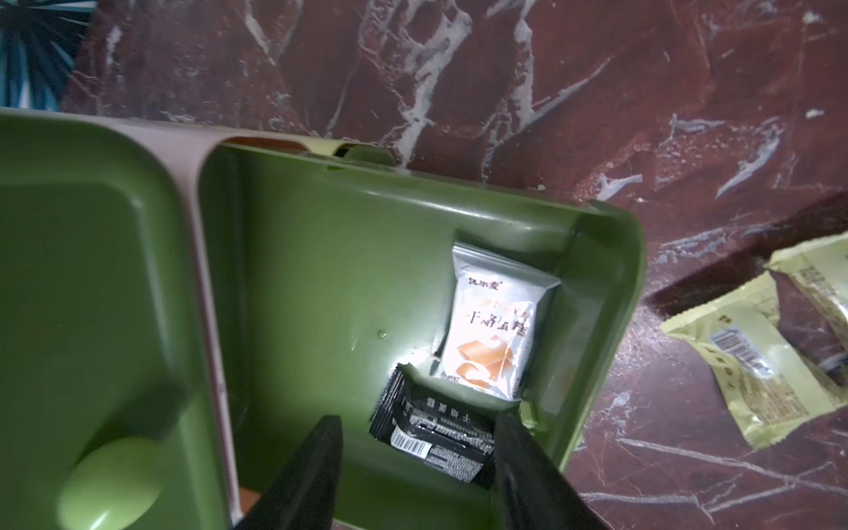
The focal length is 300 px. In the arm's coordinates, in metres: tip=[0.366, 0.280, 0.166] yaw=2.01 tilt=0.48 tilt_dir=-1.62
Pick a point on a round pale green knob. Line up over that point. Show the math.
Round pale green knob: pixel (113, 486)
Where the gripper would land: (476, 330)
Error right in the image: about -0.075 m
Error up in the image: about -0.008 m
Image right, in the arm's axes = (cos(yaw), sin(yaw)) = (cos(2.01), sin(2.01)) = (-0.425, 0.905)
Image up, in the arm's axes = (-sin(yaw), cos(yaw)) = (-0.905, -0.425)
Move = error right * image right + error up * image up = -0.075 * (-0.425, 0.905) + (-0.008) * (-0.905, -0.425) = (0.039, -0.064) m
New position = tip + move = (0.366, 0.280) + (0.039, -0.064) = (0.405, 0.216) m
Distance to move = sqrt(0.039^2 + (-0.064)^2) = 0.075 m
Already lined up (within 0.02 m)? 0.075 >= 0.02, so no
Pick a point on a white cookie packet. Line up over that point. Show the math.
White cookie packet: pixel (501, 288)
Where the gripper would land: (476, 330)
Error right in the image: about 0.012 m
Error up in the image: about 0.024 m
Image right, in the arm's axes = (cos(yaw), sin(yaw)) = (cos(2.01), sin(2.01)) = (-0.425, 0.905)
Image up, in the arm's axes = (-sin(yaw), cos(yaw)) = (-0.905, -0.425)
Move = error right * image right + error up * image up = 0.012 * (-0.425, 0.905) + 0.024 * (-0.905, -0.425) = (-0.027, 0.001) m
New position = tip + move = (0.366, 0.280) + (-0.027, 0.001) = (0.339, 0.281) m
Distance to move = sqrt((-0.027)^2 + 0.001^2) = 0.027 m
Already lined up (within 0.02 m)? 0.027 >= 0.02, so no
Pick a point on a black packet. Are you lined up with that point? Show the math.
Black packet: pixel (428, 425)
Where the gripper would land: (476, 330)
Error right in the image: about -0.026 m
Error up in the image: about -0.064 m
Image right, in the arm's axes = (cos(yaw), sin(yaw)) = (cos(2.01), sin(2.01)) = (-0.425, 0.905)
Image up, in the arm's axes = (-sin(yaw), cos(yaw)) = (-0.905, -0.425)
Move = error right * image right + error up * image up = -0.026 * (-0.425, 0.905) + (-0.064) * (-0.905, -0.425) = (0.069, 0.004) m
New position = tip + move = (0.366, 0.280) + (0.069, 0.004) = (0.435, 0.284) m
Distance to move = sqrt(0.069^2 + 0.004^2) = 0.069 m
Lined up (within 0.02 m)? 0.069 >= 0.02, so no
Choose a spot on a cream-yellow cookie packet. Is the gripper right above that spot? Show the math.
Cream-yellow cookie packet: pixel (743, 369)
Where the gripper would land: (476, 330)
Error right in the image: about 0.135 m
Error up in the image: about -0.020 m
Image right, in the arm's axes = (cos(yaw), sin(yaw)) = (cos(2.01), sin(2.01)) = (-0.425, 0.905)
Image up, in the arm's axes = (-sin(yaw), cos(yaw)) = (-0.905, -0.425)
Move = error right * image right + error up * image up = 0.135 * (-0.425, 0.905) + (-0.020) * (-0.905, -0.425) = (-0.039, 0.131) m
New position = tip + move = (0.366, 0.280) + (-0.039, 0.131) = (0.327, 0.411) m
Distance to move = sqrt((-0.039)^2 + 0.131^2) = 0.137 m
Lined up (within 0.02 m)? 0.137 >= 0.02, so no
